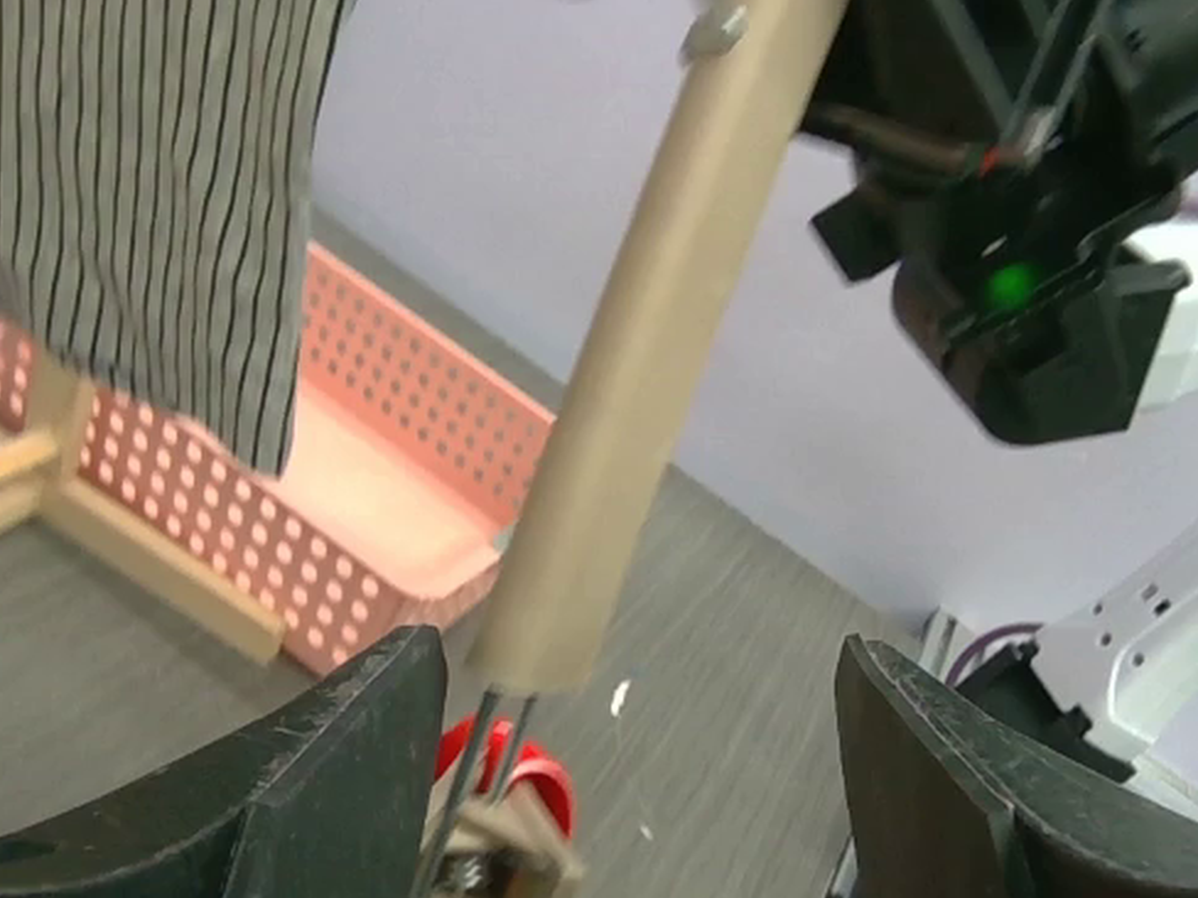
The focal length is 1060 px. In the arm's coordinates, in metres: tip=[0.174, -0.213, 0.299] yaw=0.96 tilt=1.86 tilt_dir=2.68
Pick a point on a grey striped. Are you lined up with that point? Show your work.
Grey striped: pixel (3, 109)
Where the gripper would land if lowered vertically: below the picture
Gap right in the picture ~ -0.158 m
Gap up in the picture ~ 0.149 m
Picture right, in the arm's axes = (cos(yaw), sin(yaw)) = (cos(0.96), sin(0.96)) = (0.574, 0.819)
Picture up, in the arm's axes = (-sin(yaw), cos(yaw)) = (-0.819, 0.574)
Move = gap right * picture right + gap up * picture up = -0.158 * (0.574, 0.819) + 0.149 * (-0.819, 0.574) = (-0.213, -0.044) m
New position = tip + move = (0.174, -0.213) + (-0.213, -0.044) = (-0.039, -0.257) m
Distance to move = sqrt((-0.213)**2 + (-0.044)**2) = 0.217 m
Lined up (within 0.02 m)? 0.217 >= 0.02, so no
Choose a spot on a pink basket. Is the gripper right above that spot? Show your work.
Pink basket: pixel (357, 543)
Where the gripper would land if lowered vertically: below the picture
Gap right in the picture ~ -0.044 m
Gap up in the picture ~ 0.277 m
Picture right, in the arm's axes = (cos(yaw), sin(yaw)) = (cos(0.96), sin(0.96)) = (0.574, 0.819)
Picture up, in the arm's axes = (-sin(yaw), cos(yaw)) = (-0.819, 0.574)
Move = gap right * picture right + gap up * picture up = -0.044 * (0.574, 0.819) + 0.277 * (-0.819, 0.574) = (-0.252, 0.123) m
New position = tip + move = (0.174, -0.213) + (-0.252, 0.123) = (-0.078, -0.090) m
Distance to move = sqrt((-0.252)**2 + 0.123**2) = 0.280 m
Lined up (within 0.02 m)? 0.280 >= 0.02, so no
